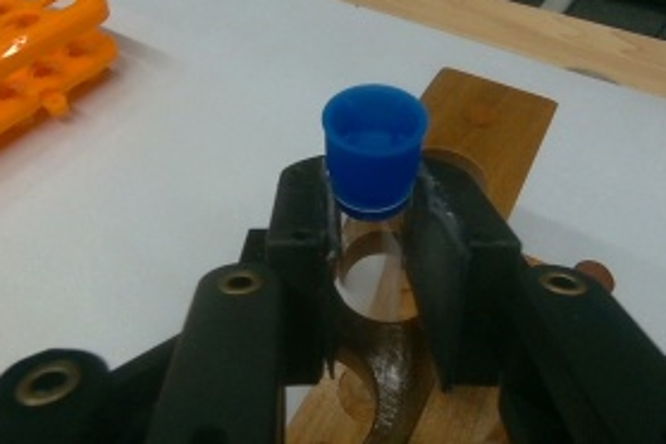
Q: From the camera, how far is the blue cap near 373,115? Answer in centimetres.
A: 7.3 centimetres
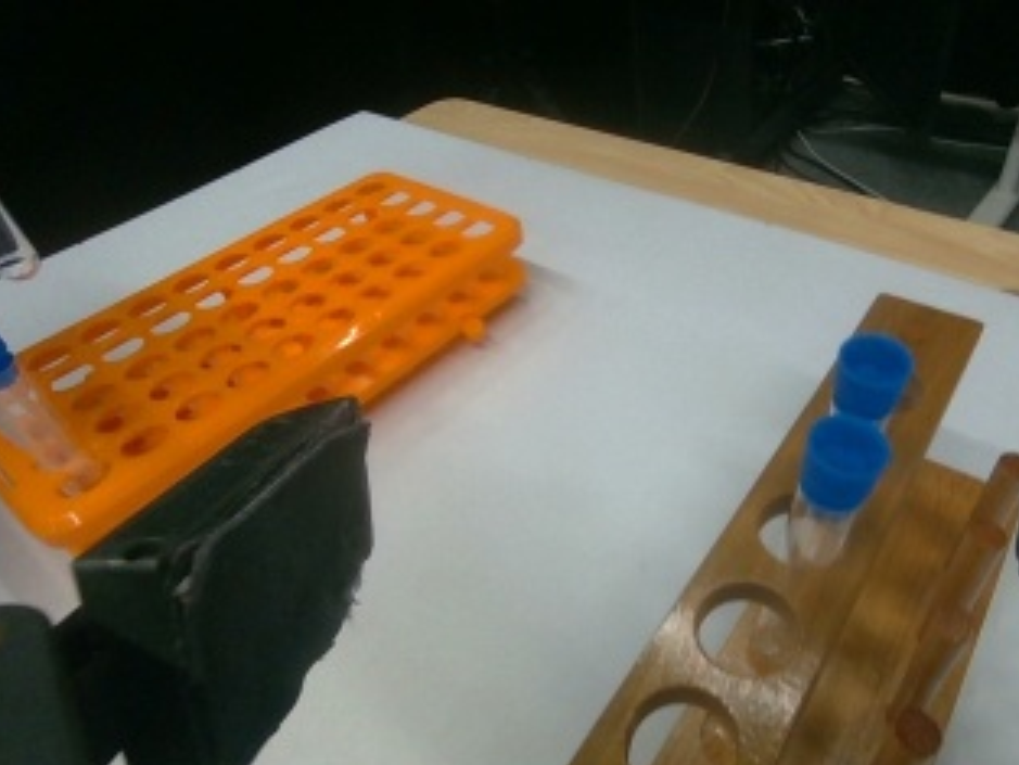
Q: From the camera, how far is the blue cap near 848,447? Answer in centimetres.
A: 14.7 centimetres
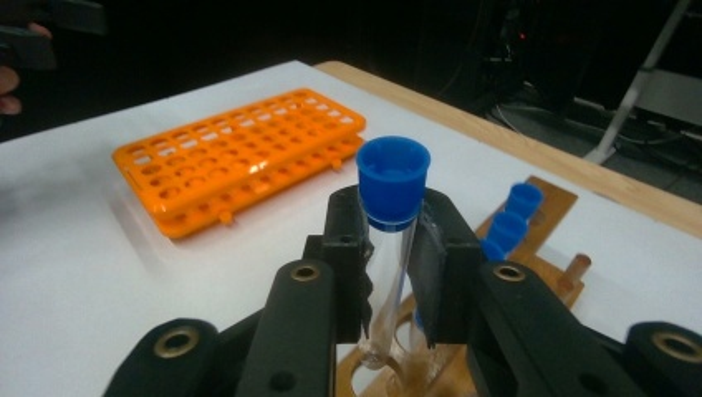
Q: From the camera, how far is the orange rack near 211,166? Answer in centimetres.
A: 33.8 centimetres
